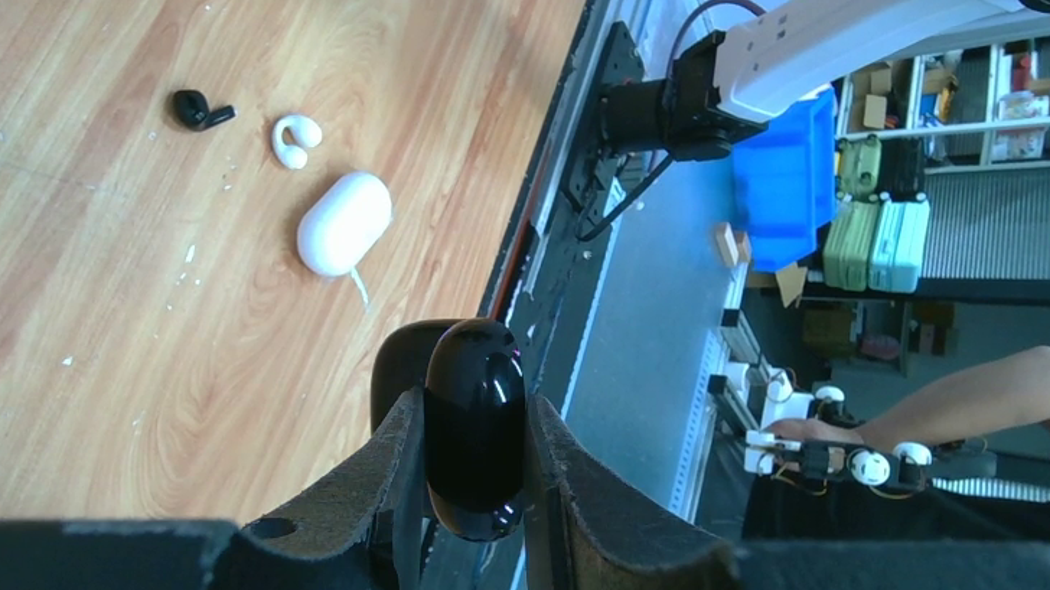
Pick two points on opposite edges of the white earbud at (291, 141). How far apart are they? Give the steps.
Actual size ≈ 2.7 cm
Endpoints: (277, 156), (312, 121)
Size in the image = √((312 − 277)² + (156 − 121)²) = 49 px
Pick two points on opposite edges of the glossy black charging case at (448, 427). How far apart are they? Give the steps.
Actual size ≈ 4.8 cm
Endpoints: (448, 320), (448, 528)
Size in the image = 528 − 320 = 208 px
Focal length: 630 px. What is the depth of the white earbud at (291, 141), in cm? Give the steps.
Distance from the camera = focal length × actual size ÷ size in the image = 630 × 2.7 ÷ 49 = 34.7 cm
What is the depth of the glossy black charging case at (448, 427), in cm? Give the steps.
Distance from the camera = focal length × actual size ÷ size in the image = 630 × 4.8 ÷ 208 = 14.5 cm
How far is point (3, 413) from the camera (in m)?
0.239
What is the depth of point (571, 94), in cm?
55.2
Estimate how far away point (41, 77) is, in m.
0.241
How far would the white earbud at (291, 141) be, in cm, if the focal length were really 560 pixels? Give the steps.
Distance from the camera = focal length × actual size ÷ size in the image = 560 × 2.7 ÷ 49 = 30.9 cm
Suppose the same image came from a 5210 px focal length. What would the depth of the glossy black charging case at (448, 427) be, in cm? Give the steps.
Distance from the camera = focal length × actual size ÷ size in the image = 5210 × 4.8 ÷ 208 = 120.2 cm
